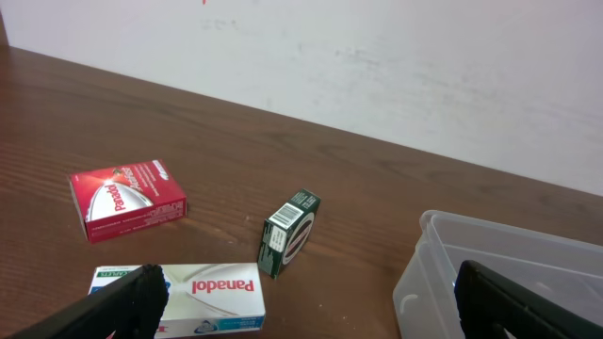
1. What's the distance to the small green box at (287, 226) from the camera position, in inches? Reply in plain English.
Estimated at 10.2 inches.
2. How far to go forward till I'm level with the container at (553, 264), in inches? Reply in plain English.
5.7 inches or so.
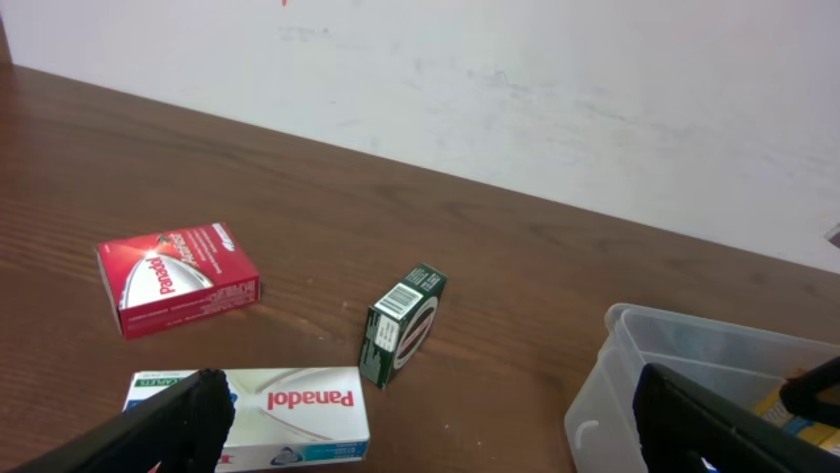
3. What's the distance to the small green box at (400, 315) from the camera position, in inches? Reply in plain English.
Estimated at 10.2 inches.
4. How far to go forward till I'm level with the white box at (298, 405), in inches? Reply in plain English.
3.9 inches or so.
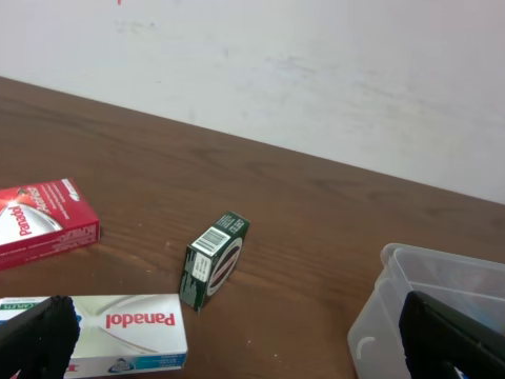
5. What's the distance to the white box at (130, 324) from the camera position, in inches? Reply in plain English.
Estimated at 9.2 inches.
6. How far to go forward till I'm level with the small green box at (213, 252), in inches? Reply in plain English.
5.6 inches or so.
